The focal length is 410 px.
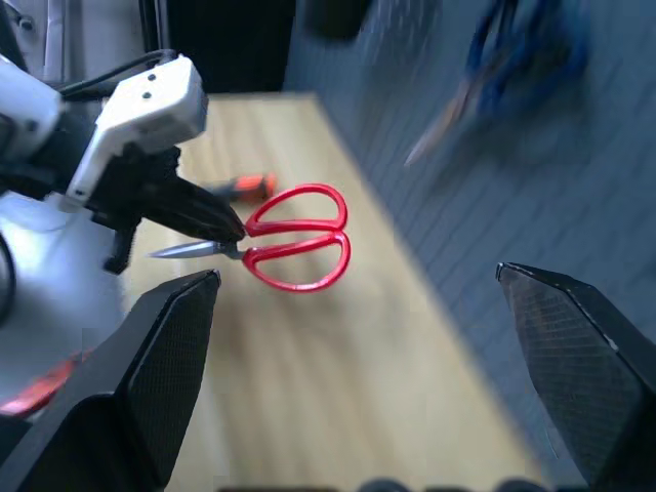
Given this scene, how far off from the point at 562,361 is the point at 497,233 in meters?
0.264

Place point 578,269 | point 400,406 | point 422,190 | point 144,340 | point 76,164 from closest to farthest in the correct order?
point 144,340
point 76,164
point 578,269
point 400,406
point 422,190

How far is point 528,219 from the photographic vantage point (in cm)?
29.4

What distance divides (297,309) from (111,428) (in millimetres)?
312

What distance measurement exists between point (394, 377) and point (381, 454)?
0.211 feet

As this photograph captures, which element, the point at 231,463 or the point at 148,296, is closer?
the point at 148,296

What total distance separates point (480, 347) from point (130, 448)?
1.151 ft

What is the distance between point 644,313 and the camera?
23.3 centimetres

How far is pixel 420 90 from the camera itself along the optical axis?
1.246 feet

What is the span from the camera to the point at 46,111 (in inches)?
8.36

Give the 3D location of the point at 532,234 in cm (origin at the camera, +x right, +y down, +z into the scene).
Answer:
(15.2, -0.9, 29.3)

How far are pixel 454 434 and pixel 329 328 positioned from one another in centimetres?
13.5

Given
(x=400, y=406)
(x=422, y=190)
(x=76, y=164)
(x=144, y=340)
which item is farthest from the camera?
(x=422, y=190)

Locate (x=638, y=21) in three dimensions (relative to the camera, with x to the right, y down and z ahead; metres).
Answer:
(0.167, -0.120, 0.212)

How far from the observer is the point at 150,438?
6.6cm

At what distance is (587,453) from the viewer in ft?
0.232

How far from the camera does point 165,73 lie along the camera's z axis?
8.57 inches

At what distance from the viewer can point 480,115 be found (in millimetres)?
318

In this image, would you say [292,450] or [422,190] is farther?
[422,190]

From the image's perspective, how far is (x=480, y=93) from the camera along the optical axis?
273 millimetres

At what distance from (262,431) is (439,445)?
141mm

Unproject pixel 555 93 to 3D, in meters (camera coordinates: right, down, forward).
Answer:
(0.149, -0.099, 0.258)

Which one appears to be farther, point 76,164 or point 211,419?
point 211,419
